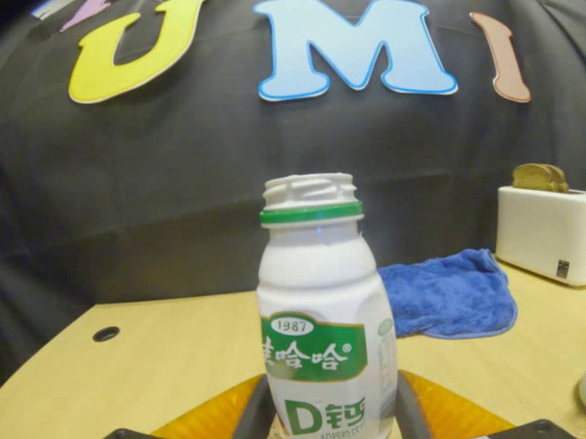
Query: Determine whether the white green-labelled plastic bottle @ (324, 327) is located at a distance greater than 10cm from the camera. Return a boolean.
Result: False
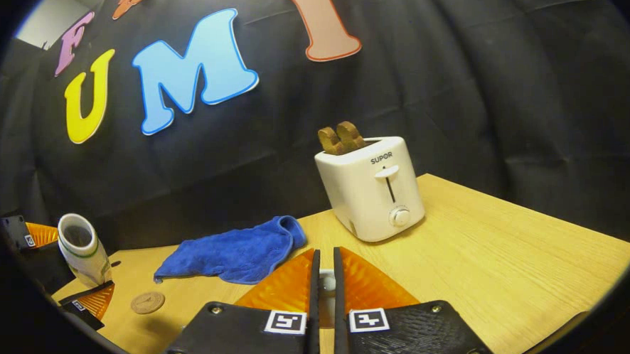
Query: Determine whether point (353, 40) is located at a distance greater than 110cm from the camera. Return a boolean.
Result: False
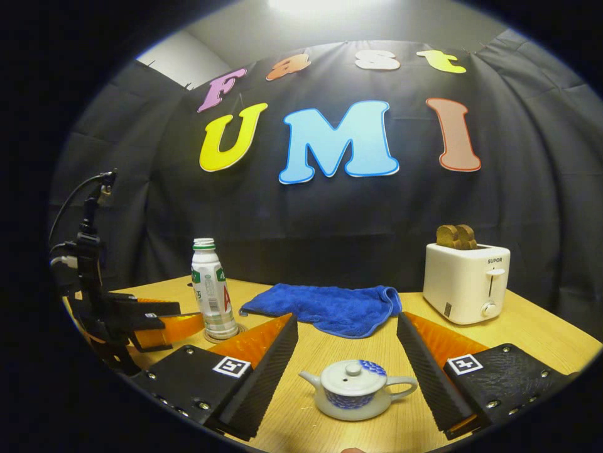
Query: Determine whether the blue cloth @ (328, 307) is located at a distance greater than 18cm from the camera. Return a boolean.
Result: True
